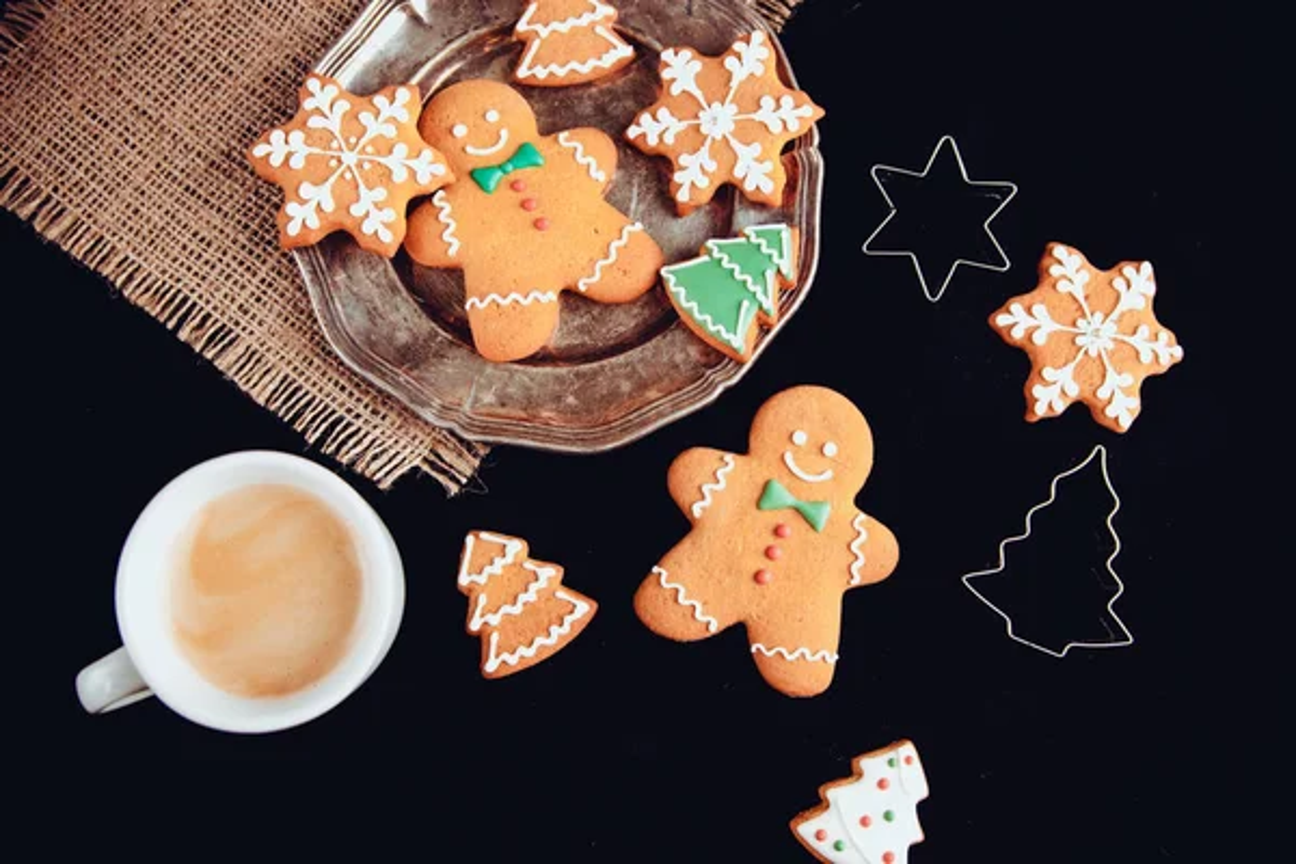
> how far away is the gingerbread man cookie at column 774, row 538 from the camera in this shot
Measure in inches. Answer in JSON.
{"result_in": 22.4}
> I want to know how far the christmas tree cookie cutter at column 1107, row 564 is from the camera. Measure in inches. Answer in JSON.
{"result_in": 23.3}
> In the actual world, the white ceramic mug at column 154, row 603 is how far from the green icing christmas tree at column 733, row 286 (inches)? Answer in JSON.
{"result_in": 8.9}
> How distant is the white icing snowflake at column 348, row 158 from the coffee with foam at column 266, row 590 (inches)? Answer in JSON.
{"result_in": 6.1}
> Estimate how far the spot at pixel column 599, row 100 lies from the spot at pixel column 687, row 584 in the physical scene. Measure in inches. Answer in JSON.
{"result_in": 7.2}
> What's the 3D distance the gingerbread man cookie at column 774, row 538 to the christmas tree cookie cutter at column 1107, row 564 (inches)? Answer in JSON.
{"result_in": 5.1}
> the depth at the coffee with foam (inches)? Answer in JSON.
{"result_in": 21.2}
> How far away from the viewer does the green icing christmas tree sit (inches)? Answer in JSON.
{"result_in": 22.0}
